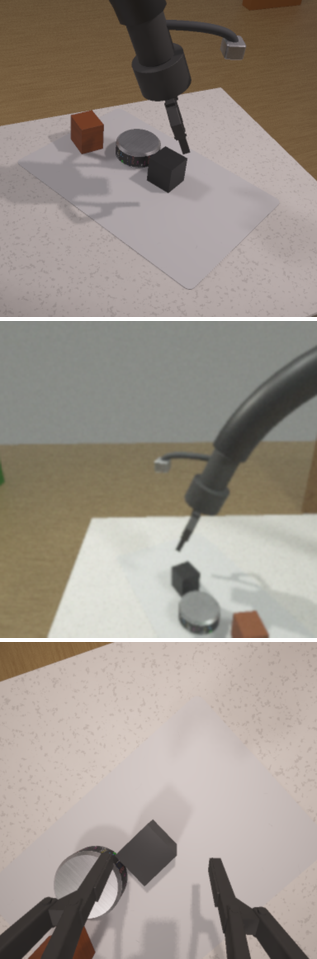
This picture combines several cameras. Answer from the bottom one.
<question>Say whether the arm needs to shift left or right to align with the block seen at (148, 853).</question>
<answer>Confirmed: left.</answer>
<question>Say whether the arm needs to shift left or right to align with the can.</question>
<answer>Confirmed: left.</answer>
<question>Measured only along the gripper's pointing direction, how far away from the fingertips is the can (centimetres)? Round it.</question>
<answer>Close to 6 centimetres.</answer>
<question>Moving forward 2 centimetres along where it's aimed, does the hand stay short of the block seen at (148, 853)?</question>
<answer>yep</answer>
